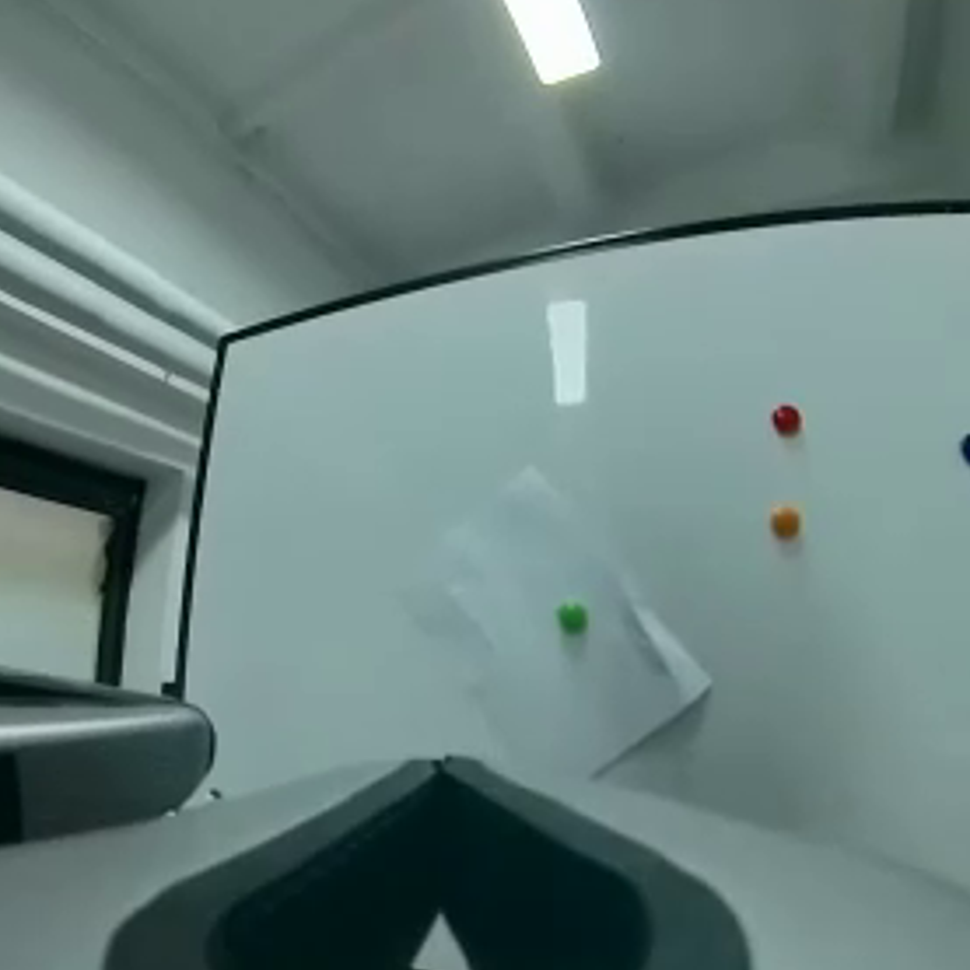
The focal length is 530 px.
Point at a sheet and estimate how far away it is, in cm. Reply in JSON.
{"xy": [527, 579], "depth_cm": 55.6}
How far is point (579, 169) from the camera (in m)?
2.19
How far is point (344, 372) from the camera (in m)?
0.72
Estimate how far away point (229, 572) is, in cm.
70.9
